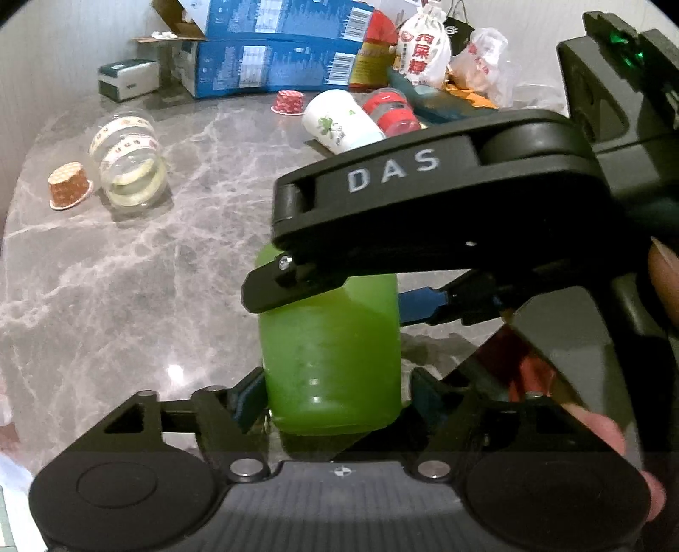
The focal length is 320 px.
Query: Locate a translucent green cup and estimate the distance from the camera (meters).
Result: (335, 357), 0.12 m
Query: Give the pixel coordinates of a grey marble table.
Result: (128, 272)
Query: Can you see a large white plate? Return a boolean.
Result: False
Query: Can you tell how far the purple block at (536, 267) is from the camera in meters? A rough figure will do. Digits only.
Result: No purple block in view.
